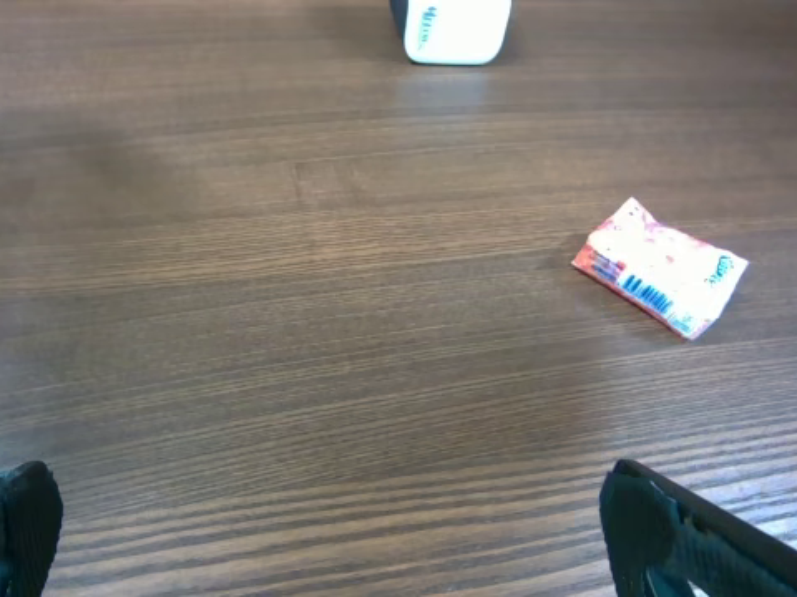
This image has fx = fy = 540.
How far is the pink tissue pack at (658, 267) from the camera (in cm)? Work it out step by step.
Real size ~ 4.7 cm
Edge pixels: (636, 304), (681, 233)
Size in the image = sqrt((681 - 636)**2 + (304 - 233)**2) = 84 px
Distance from the camera = focal length * real size / size in the image = 540 * 4.7 / 84 = 30.2 cm
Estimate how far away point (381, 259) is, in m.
0.315
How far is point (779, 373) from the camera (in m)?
0.282
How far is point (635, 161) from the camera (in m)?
0.403
